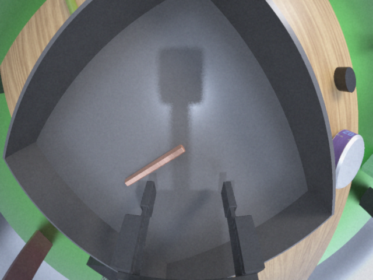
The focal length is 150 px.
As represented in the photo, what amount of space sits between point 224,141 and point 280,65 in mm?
86

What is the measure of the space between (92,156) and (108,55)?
107 millimetres

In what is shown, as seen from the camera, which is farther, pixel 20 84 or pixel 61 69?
pixel 20 84

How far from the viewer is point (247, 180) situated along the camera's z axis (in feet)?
0.524

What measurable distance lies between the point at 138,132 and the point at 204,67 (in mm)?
84

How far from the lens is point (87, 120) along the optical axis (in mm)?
136

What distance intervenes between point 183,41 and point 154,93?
5.4 centimetres

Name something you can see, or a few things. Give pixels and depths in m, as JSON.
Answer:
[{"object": "cap", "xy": [345, 79], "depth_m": 0.105}, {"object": "bin", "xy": [162, 101], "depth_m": 0.132}, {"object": "can", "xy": [347, 156], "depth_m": 0.121}]

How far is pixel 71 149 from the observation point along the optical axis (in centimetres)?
14.6

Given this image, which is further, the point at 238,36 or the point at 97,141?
the point at 97,141

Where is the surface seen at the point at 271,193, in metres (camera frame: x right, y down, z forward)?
(0.108, 0.068, 0.168)

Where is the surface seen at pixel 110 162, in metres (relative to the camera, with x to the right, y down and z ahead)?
(-0.082, 0.024, 0.151)

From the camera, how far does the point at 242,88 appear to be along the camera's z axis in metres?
0.129

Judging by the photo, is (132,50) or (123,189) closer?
(132,50)

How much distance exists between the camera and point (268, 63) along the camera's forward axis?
0.106m

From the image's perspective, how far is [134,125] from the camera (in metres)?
0.139

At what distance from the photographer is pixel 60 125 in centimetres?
13.6

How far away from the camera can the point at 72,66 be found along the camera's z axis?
10.0cm
